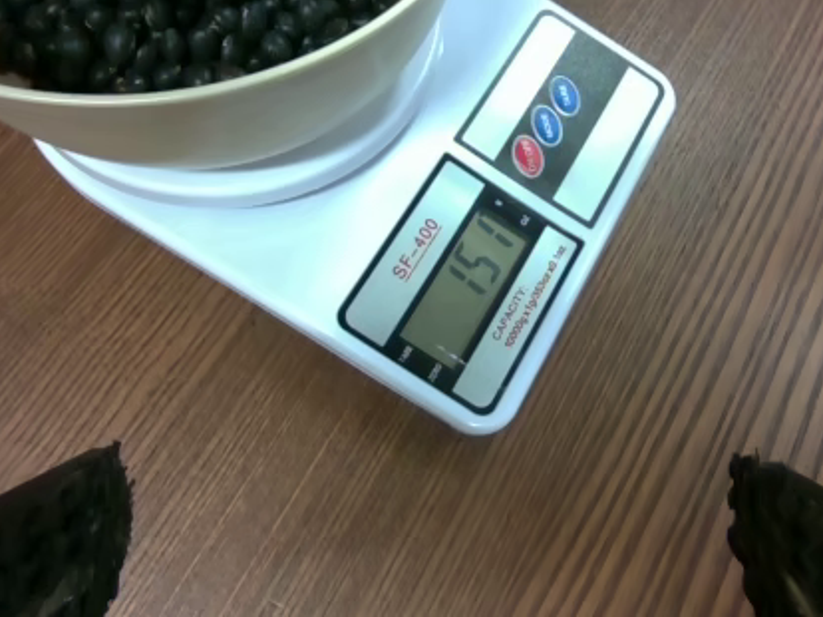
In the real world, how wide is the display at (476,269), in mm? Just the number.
20
